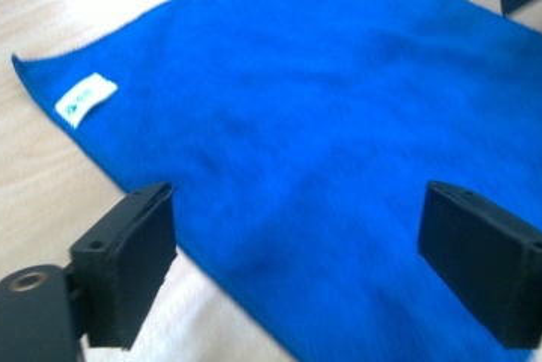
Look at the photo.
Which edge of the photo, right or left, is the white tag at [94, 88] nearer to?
left

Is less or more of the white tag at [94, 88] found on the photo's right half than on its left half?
less

